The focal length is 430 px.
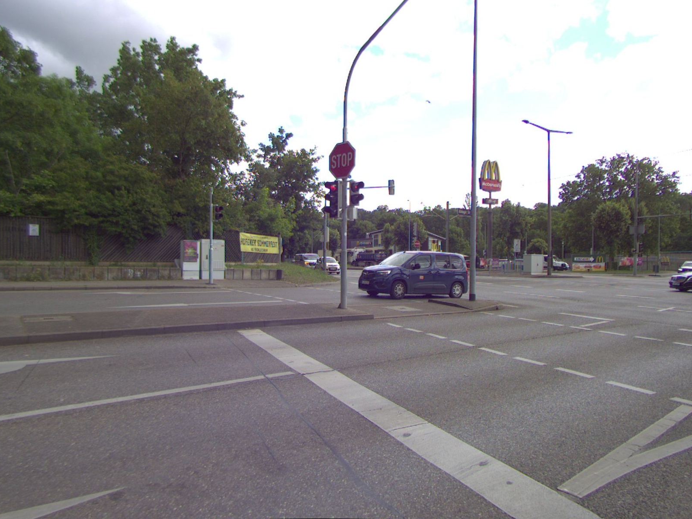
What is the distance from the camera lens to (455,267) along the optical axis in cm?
1678

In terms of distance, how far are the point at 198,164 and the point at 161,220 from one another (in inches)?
289

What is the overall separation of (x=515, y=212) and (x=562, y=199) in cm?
1483

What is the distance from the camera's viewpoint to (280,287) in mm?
17177

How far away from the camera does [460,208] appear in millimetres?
14113

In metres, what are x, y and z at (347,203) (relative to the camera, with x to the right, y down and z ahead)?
(0.03, -1.36, 10.77)

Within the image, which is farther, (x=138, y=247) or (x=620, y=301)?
(x=138, y=247)

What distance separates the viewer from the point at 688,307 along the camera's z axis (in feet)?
45.3

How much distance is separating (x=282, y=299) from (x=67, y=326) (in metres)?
6.47

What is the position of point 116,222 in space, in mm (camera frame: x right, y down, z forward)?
(-9692, -1513, 17470)

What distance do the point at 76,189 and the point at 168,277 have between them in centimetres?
505

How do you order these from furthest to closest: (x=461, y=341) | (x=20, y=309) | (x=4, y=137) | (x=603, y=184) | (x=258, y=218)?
(x=603, y=184) → (x=258, y=218) → (x=4, y=137) → (x=20, y=309) → (x=461, y=341)

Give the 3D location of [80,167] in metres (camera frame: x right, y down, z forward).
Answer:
(-11.33, -3.75, 17.58)

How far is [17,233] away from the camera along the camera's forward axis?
16086 mm

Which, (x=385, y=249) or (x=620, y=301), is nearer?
(x=620, y=301)

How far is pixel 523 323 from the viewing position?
10315 millimetres

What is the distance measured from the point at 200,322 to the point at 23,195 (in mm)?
13555

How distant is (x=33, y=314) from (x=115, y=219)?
1080 cm

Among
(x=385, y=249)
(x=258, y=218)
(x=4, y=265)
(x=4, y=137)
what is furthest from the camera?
(x=385, y=249)

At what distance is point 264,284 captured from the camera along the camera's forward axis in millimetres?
18116

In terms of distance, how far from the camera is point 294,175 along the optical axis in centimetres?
3942

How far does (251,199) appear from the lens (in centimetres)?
2673

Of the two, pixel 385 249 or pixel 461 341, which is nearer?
pixel 461 341
